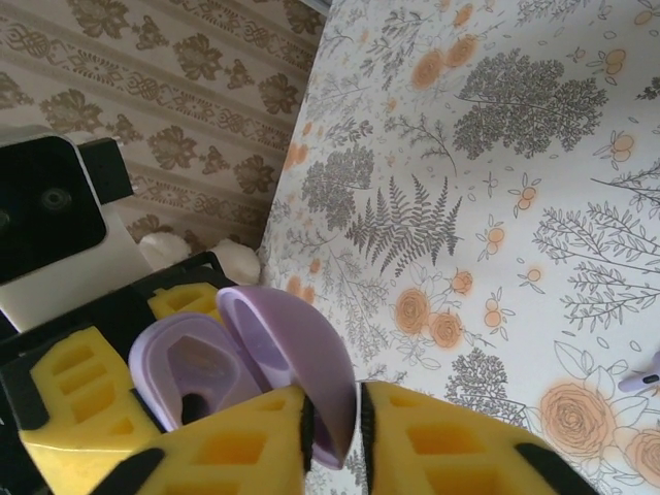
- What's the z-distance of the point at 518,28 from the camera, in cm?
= 31.9
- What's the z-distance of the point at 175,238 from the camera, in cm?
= 60.2
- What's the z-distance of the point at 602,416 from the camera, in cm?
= 21.9
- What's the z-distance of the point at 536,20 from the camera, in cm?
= 30.7
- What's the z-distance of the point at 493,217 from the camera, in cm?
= 30.3
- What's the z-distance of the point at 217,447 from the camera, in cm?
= 6.8
